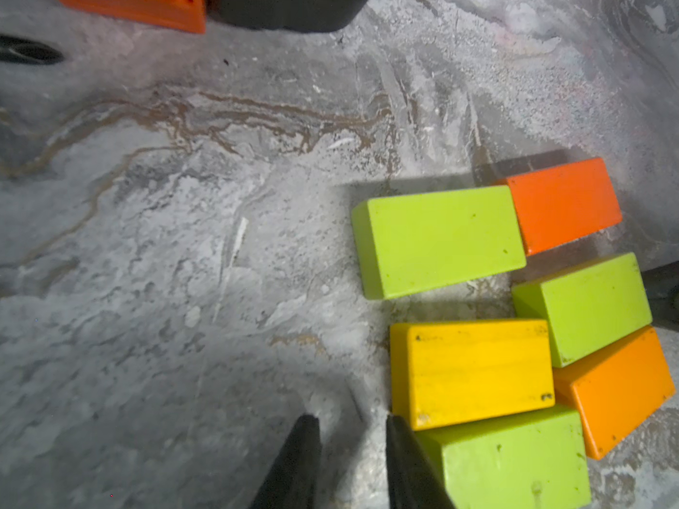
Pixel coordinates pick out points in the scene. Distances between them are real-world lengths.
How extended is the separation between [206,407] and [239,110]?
0.261 feet

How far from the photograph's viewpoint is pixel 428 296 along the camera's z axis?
113 mm

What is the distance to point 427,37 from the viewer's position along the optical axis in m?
0.13

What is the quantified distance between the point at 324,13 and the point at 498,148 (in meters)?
0.09

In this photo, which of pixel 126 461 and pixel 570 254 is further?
pixel 570 254

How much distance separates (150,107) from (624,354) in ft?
0.59

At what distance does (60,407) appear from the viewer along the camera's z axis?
3.08 inches

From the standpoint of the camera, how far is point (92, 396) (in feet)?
0.26

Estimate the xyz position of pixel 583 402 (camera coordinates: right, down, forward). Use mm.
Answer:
(85, 48, 109)

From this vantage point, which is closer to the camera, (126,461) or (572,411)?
(126,461)

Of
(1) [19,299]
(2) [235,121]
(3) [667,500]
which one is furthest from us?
(3) [667,500]

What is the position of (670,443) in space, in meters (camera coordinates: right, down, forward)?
(0.151, 0.080, 0.142)

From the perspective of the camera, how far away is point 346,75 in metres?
0.11

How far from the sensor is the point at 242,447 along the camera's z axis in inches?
3.45

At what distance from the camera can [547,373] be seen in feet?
0.36

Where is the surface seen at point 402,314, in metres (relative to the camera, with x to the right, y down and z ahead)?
(0.021, 0.019, 0.109)

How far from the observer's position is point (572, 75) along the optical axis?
0.16 m

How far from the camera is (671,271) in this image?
0.14m

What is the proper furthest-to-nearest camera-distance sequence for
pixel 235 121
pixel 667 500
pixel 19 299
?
1. pixel 667 500
2. pixel 235 121
3. pixel 19 299

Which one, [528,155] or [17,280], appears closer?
[17,280]

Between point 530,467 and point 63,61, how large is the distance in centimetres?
16.9

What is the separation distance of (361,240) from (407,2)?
0.10m

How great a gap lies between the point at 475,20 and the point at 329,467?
0.563ft
